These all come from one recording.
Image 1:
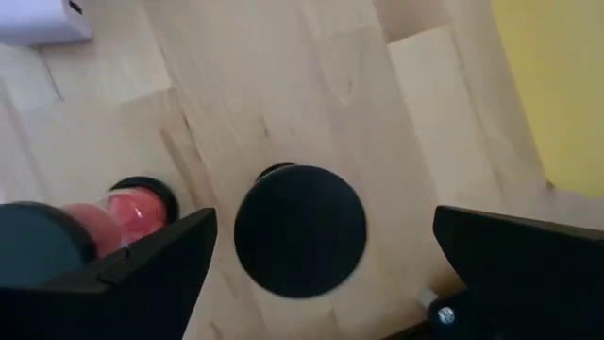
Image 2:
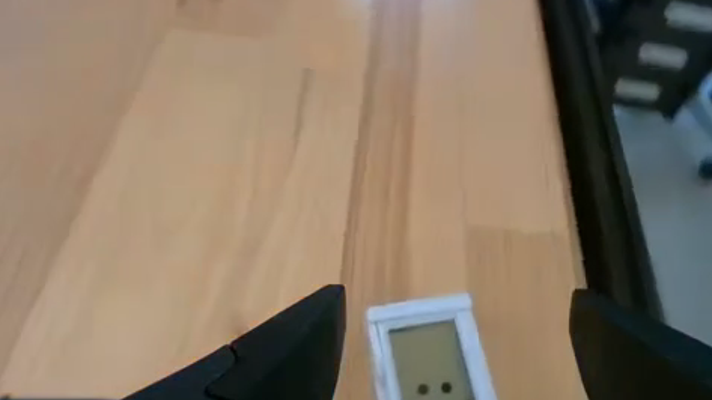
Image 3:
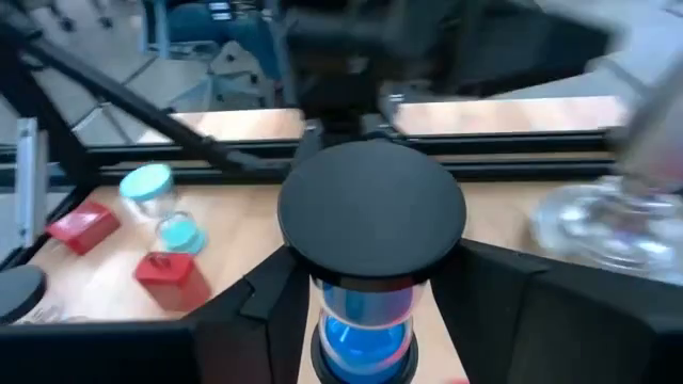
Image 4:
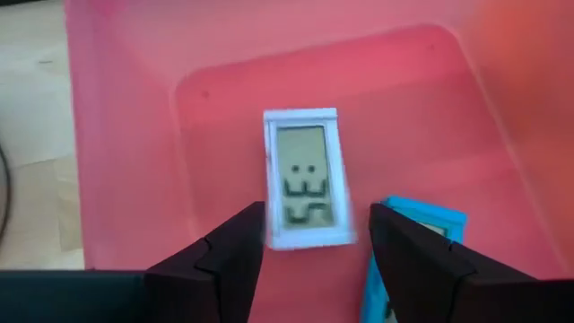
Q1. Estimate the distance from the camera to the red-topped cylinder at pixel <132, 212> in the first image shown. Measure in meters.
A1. 0.156 metres

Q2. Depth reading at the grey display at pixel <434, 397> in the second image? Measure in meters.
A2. 0.140 metres

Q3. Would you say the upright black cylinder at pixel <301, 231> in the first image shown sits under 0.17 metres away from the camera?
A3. yes

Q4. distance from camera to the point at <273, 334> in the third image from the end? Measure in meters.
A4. 0.080 metres

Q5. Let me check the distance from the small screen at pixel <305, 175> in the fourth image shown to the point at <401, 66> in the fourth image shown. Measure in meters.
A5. 0.088 metres

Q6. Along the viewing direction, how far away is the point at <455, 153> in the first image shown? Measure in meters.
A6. 0.213 metres

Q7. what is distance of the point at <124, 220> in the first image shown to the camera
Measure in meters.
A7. 0.144 metres

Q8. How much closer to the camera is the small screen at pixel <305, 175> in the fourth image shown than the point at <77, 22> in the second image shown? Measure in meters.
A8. 0.111 metres

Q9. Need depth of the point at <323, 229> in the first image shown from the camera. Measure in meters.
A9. 0.099 metres

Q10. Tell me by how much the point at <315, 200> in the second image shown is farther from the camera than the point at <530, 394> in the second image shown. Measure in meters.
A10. 0.037 metres

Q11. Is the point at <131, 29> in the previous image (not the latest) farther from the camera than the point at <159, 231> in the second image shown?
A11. yes

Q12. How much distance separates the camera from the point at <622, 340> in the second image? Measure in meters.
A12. 0.078 metres

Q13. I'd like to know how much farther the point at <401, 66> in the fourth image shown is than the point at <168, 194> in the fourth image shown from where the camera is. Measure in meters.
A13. 0.023 metres

